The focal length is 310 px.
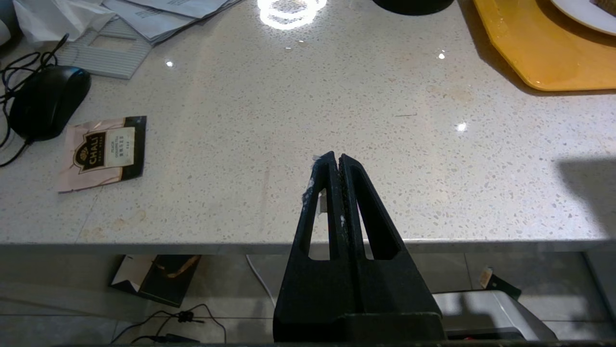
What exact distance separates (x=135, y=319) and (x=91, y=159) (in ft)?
3.035

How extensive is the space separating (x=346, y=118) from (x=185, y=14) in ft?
1.018

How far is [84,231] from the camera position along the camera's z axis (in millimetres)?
314

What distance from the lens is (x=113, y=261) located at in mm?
904

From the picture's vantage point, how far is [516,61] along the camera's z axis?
369 mm

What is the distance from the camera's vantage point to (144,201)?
32.8 centimetres

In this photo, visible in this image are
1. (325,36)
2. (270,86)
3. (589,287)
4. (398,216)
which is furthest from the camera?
(589,287)

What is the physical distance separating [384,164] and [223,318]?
3.185 ft

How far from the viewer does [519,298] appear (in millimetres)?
1031

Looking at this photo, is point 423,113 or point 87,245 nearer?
point 87,245

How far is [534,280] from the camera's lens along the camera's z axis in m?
1.055

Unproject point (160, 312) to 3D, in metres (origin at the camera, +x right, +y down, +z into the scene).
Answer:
(-0.517, 0.483, 1.088)

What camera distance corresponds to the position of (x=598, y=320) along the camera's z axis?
0.990 m

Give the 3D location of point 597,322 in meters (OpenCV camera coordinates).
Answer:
(0.936, 0.473, 0.988)

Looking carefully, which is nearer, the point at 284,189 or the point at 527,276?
the point at 284,189

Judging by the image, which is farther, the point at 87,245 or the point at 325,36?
the point at 325,36

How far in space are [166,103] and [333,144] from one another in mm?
222

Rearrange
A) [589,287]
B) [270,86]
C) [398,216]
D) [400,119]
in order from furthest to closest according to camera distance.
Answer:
[589,287] → [270,86] → [400,119] → [398,216]

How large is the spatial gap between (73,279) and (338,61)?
2.739 ft

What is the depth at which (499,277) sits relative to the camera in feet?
3.482

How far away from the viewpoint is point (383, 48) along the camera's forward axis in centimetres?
42.4

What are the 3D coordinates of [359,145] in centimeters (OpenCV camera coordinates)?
(5.8, -3.4, 34.6)

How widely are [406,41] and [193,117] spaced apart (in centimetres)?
30.4
